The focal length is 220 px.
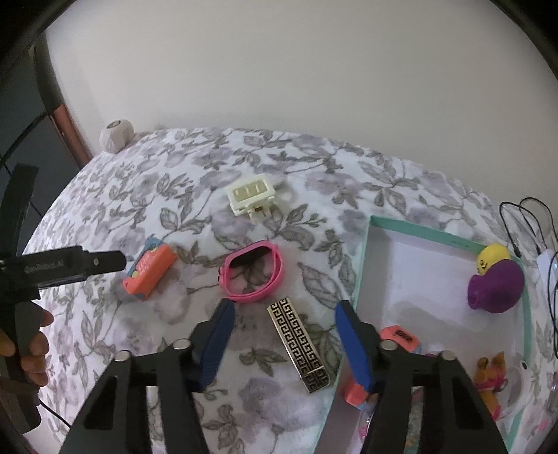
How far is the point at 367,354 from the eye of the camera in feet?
0.233

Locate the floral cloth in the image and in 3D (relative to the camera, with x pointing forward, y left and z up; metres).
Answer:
[174,195], at (0.276, 0.156, 0.073)

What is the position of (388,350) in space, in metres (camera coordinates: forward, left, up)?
(0.071, -0.042, -0.041)

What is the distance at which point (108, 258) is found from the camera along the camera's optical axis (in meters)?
0.132

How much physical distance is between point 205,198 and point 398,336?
0.857ft

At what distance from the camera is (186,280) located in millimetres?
200

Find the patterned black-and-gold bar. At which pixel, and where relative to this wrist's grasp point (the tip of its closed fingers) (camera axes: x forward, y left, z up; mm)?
(298,344), offset (18, -10, -36)

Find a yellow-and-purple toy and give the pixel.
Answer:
(495,279)

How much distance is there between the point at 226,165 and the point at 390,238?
250 mm

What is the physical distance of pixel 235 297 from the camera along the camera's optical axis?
173mm

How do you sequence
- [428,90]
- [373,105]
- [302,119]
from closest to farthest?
[428,90] < [373,105] < [302,119]

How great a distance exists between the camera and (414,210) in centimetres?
21.5

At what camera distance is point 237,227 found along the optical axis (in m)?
0.231

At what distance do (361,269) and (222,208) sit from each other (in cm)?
17.4

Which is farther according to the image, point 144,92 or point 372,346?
point 144,92

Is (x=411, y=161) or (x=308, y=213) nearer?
(x=308, y=213)

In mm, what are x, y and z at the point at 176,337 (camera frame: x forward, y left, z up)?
(168, 98, -83)

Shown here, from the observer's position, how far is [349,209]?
0.749ft

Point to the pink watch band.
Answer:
(253, 275)

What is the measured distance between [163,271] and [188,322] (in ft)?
0.208

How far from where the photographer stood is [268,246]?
0.638 ft
